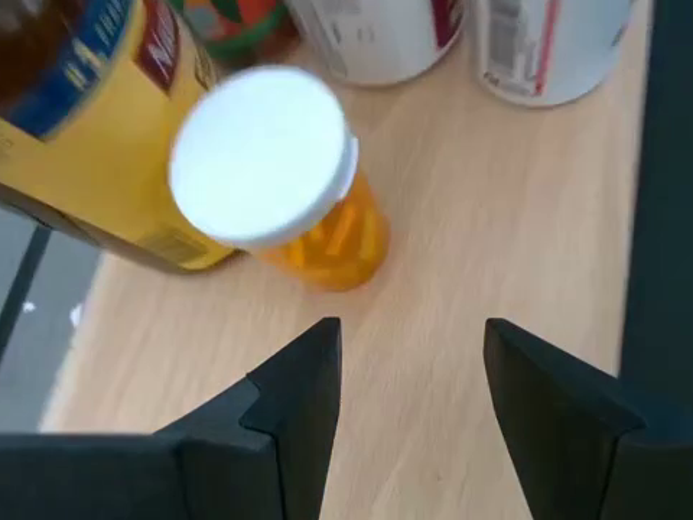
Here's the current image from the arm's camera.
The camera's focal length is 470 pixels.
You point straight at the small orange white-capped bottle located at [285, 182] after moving three centimetres to the left and four centimetres up.
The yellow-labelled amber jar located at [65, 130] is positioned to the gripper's left.
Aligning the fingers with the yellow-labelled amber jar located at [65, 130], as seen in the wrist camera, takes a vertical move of five centimetres up.
